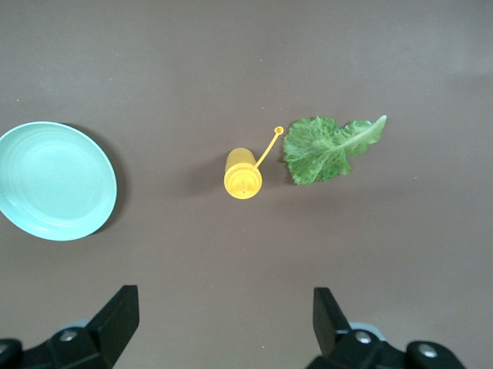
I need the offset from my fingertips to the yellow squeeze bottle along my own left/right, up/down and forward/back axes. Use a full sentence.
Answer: The gripper-frame move from the fingertips to the yellow squeeze bottle is 5 mm right, 48 mm up and 207 mm forward.
